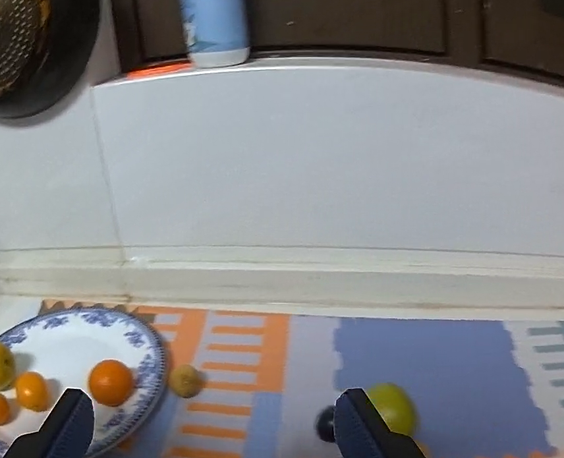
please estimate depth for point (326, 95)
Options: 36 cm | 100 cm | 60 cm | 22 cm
36 cm
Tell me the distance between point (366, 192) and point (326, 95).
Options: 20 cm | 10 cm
10 cm
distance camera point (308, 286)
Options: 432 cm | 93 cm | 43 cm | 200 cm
43 cm
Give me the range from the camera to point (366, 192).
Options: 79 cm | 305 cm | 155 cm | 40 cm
40 cm
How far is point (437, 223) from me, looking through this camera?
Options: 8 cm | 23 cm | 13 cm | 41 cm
41 cm
